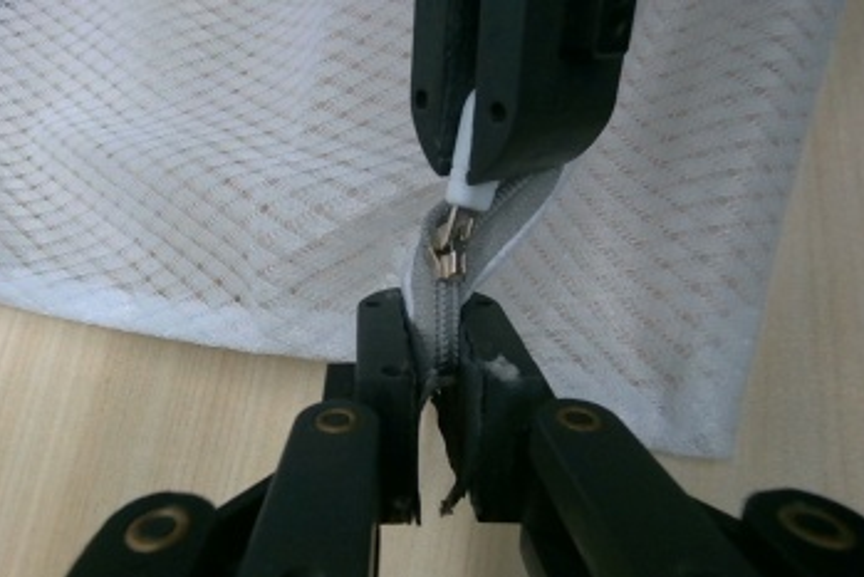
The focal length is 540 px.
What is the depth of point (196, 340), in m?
0.146
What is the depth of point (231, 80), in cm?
16.6
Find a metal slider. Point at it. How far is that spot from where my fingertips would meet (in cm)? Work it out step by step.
Where the fingertips would meet: pixel (427, 333), depth ≈ 11.4 cm
Metal slider: pixel (451, 234), depth ≈ 8.3 cm
Forward = object depth - fingertip depth = 8.3 - 11.4 = -3.1 cm
Right of the fingertips ≈ 0.1 cm
Down from the fingertips ≈ -1.7 cm
Total distance = sqrt(forward^2 + right^2 + down^2) = sqrt((-3.1)^2 + 0.1^2 + (-1.7)^2) = 3.5 cm
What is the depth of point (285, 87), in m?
0.160
